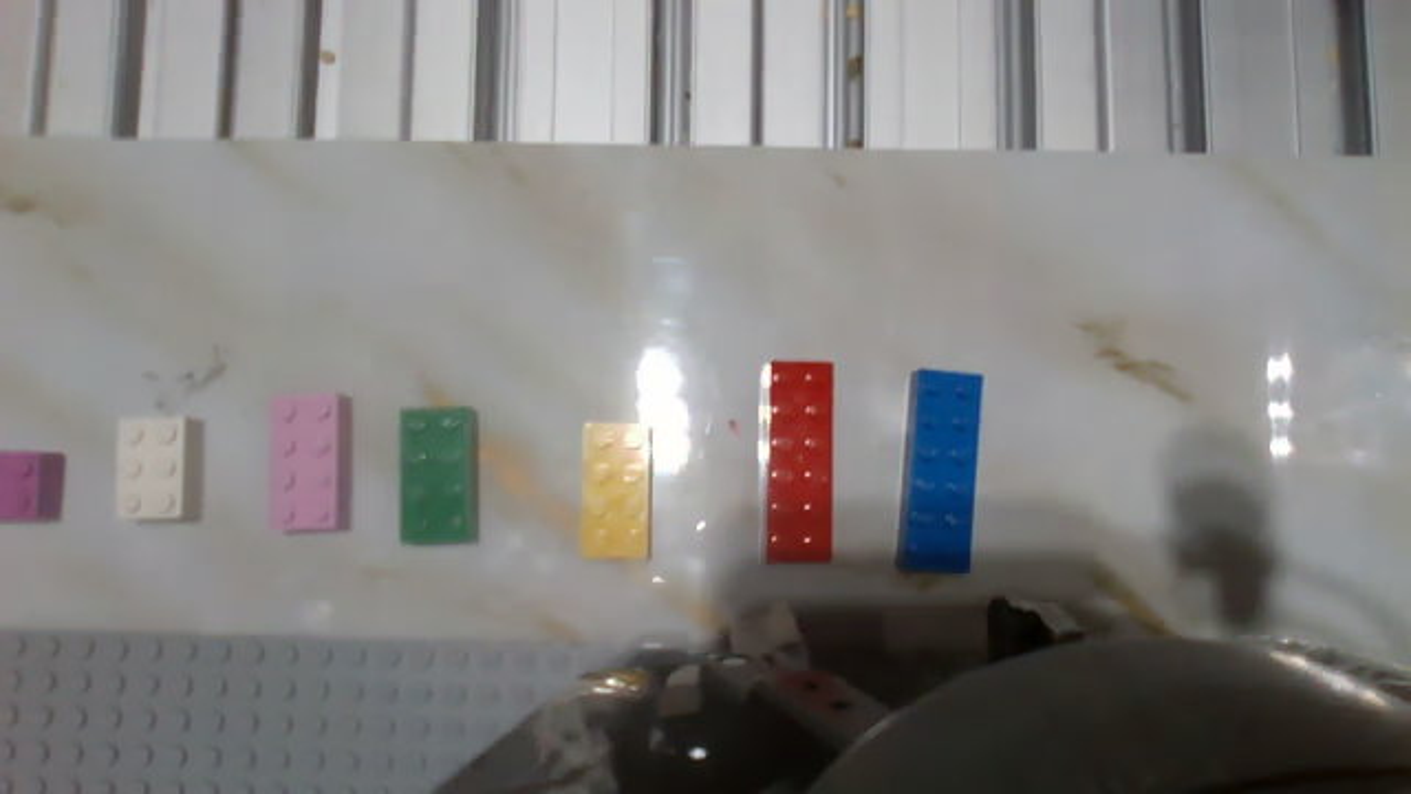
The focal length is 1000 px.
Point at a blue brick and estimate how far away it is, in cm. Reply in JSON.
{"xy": [942, 409], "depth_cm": 24.3}
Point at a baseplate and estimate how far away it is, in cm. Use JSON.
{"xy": [139, 713], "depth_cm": 23.6}
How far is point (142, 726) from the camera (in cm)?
23.6
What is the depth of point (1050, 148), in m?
0.26
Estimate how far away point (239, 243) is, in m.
0.25
